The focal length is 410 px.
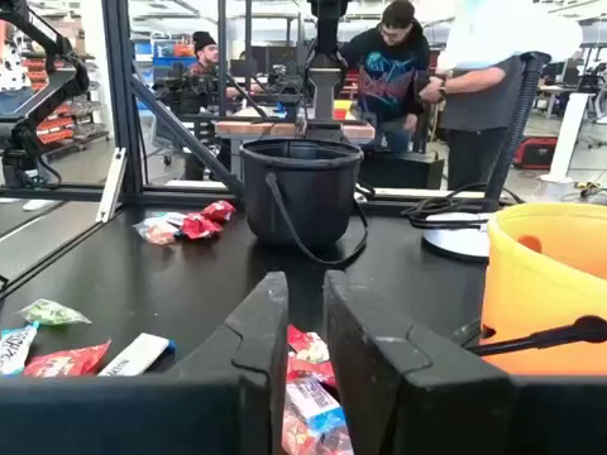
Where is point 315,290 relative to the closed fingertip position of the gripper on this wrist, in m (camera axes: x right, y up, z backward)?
(0.013, -0.054, -0.370)

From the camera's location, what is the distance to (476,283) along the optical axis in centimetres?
51.8

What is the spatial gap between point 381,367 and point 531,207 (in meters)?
0.339

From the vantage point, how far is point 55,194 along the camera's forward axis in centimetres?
76.3

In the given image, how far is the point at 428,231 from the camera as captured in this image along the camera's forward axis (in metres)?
0.633

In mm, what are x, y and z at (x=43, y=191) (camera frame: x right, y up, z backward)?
(-509, 71, -759)

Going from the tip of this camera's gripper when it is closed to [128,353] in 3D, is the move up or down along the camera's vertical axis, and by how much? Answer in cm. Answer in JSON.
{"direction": "down", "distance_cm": 8.8}

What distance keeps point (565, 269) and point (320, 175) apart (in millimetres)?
309

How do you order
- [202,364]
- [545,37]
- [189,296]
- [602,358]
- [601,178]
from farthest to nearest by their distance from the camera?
[601,178] → [545,37] → [189,296] → [602,358] → [202,364]

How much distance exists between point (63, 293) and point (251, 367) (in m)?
0.459

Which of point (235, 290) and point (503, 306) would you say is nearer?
point (503, 306)

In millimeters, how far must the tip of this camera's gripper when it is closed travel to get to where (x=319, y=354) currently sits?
212

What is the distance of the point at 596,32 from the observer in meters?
4.866

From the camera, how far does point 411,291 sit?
49.1 cm

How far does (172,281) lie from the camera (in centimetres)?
47.8

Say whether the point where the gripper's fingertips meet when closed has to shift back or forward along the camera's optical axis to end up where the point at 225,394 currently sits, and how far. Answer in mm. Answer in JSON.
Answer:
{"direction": "back", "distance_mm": 75}

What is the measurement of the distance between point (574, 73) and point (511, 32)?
544.9 cm

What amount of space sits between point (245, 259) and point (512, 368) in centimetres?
33.4

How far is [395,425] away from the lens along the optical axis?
0.066m

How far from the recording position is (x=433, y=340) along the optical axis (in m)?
0.072

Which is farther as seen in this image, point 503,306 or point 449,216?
point 449,216

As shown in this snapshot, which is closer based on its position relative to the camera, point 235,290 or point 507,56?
point 235,290

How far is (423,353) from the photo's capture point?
67 mm

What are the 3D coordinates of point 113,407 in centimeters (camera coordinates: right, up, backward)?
(-1.6, -1.5, -3.3)

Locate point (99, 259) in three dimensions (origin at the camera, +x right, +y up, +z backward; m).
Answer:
(-0.269, -0.043, -0.519)

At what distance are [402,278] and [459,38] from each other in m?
0.341

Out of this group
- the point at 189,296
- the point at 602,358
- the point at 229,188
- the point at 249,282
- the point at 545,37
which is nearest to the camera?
the point at 602,358
